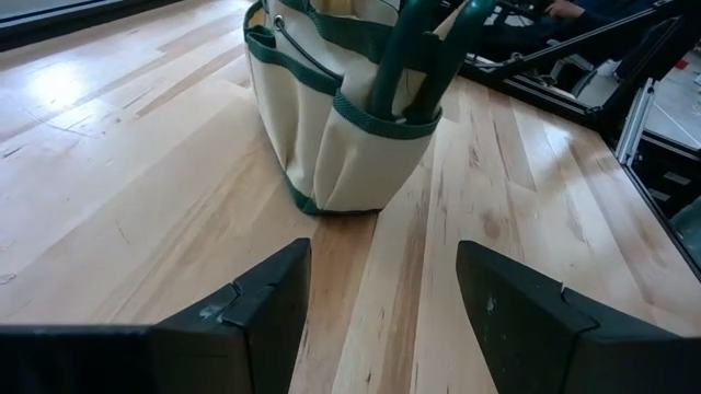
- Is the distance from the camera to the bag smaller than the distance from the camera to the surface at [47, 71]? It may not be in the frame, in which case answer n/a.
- yep
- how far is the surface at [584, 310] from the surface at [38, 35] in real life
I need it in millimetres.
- 495 millimetres
